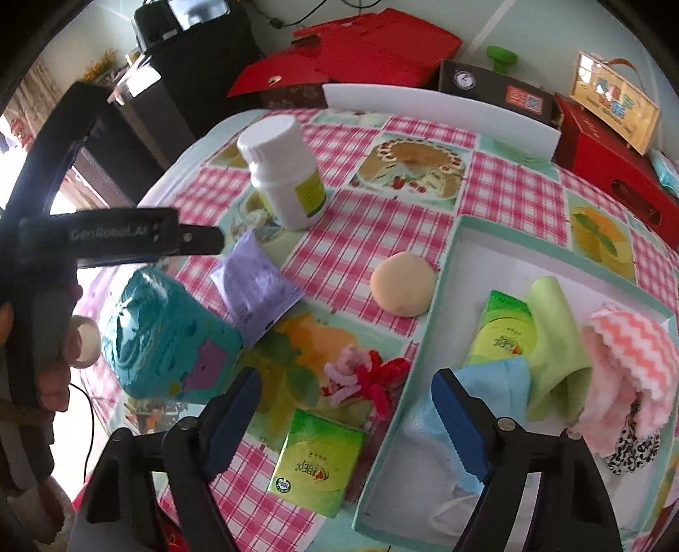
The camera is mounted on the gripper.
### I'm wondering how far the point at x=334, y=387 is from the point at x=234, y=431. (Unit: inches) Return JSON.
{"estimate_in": 3.3}

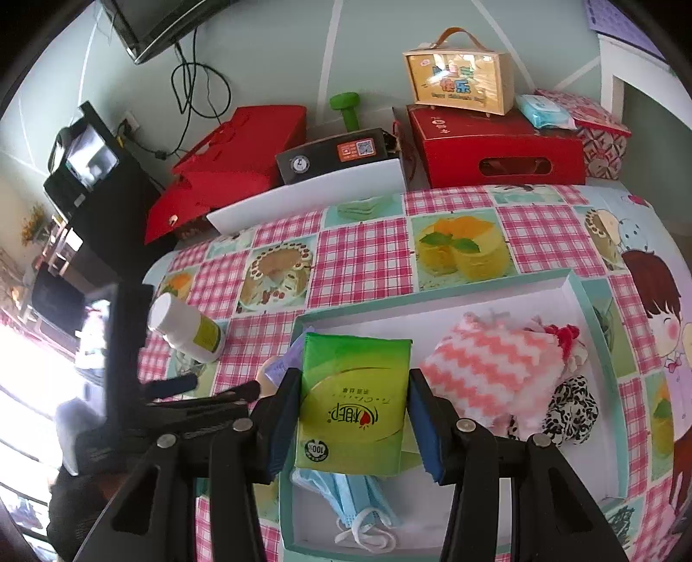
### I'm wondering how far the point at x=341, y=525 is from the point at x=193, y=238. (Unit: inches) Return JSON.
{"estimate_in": 31.8}

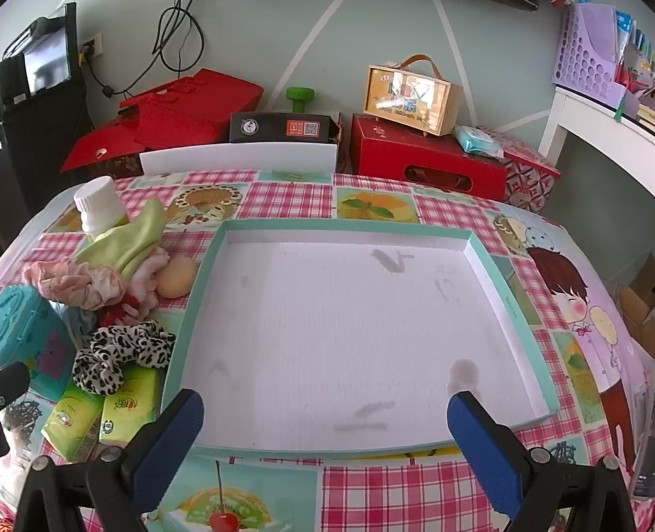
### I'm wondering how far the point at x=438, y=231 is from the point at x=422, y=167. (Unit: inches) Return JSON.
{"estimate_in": 10.7}

